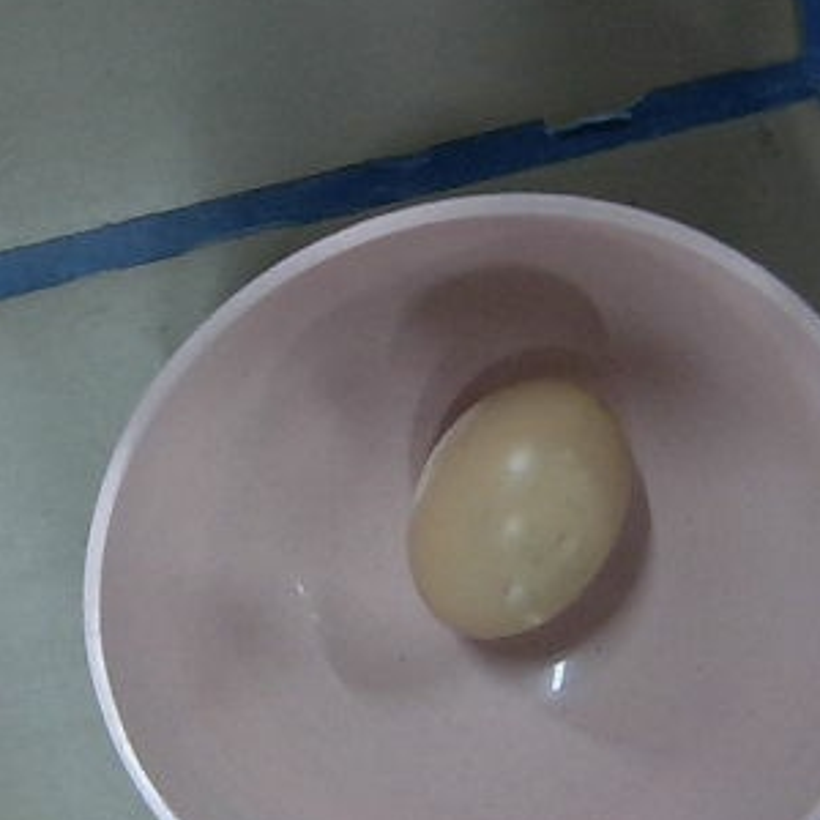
Estimate the egg's real width, not how big it looks in the image. Measure in mm. Number only.
=> 40
Give an estimate of the distance between the pink bowl at 430,802 and the egg at 528,482. Measure in mm. Number only.
=> 67
